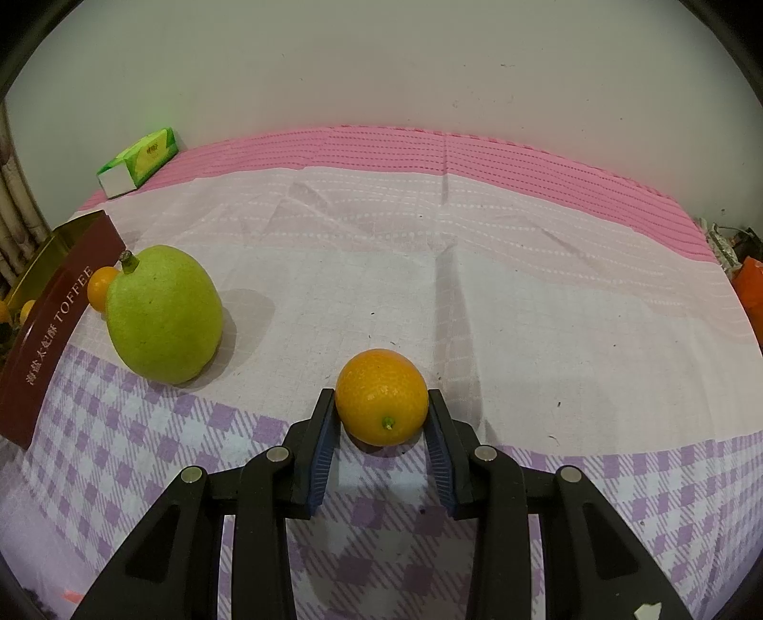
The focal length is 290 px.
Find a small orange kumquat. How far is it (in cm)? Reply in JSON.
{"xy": [382, 397], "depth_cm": 9.6}
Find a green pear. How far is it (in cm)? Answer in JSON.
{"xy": [165, 315], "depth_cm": 9.8}
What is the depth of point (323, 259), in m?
0.178
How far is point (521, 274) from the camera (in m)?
0.169
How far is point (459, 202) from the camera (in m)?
0.217
